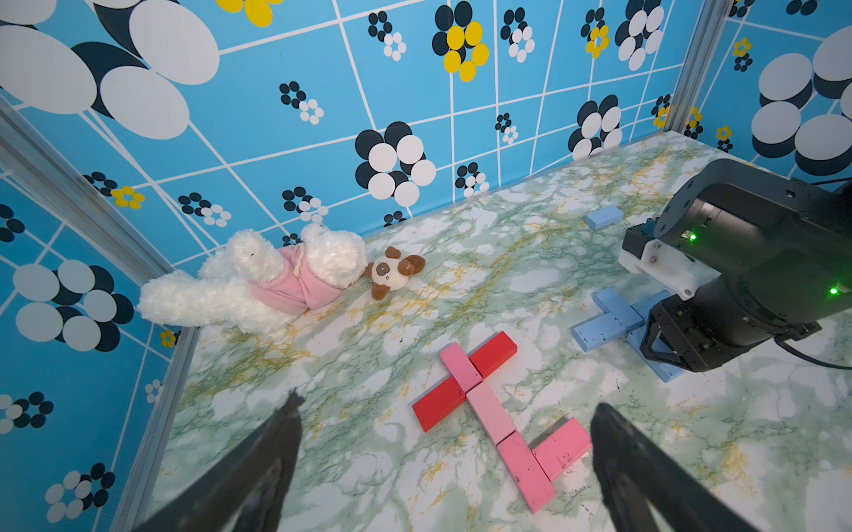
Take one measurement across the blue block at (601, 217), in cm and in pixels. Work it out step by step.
Actual size ≈ 6.8 cm
Edge pixels: (587, 223), (621, 211)
Size in pixels = √((621 - 587)² + (223 - 211)²) = 36 px
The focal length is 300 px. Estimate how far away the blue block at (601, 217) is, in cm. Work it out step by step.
Depth = focal length × actual size / size in pixels = 300 × 6.8 / 36 = 56.7 cm
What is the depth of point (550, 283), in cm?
48.2
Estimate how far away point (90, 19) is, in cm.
35.6
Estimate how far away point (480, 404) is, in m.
0.355
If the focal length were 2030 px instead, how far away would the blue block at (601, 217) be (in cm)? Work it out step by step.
Depth = focal length × actual size / size in pixels = 2030 × 6.8 / 36 = 383.4 cm
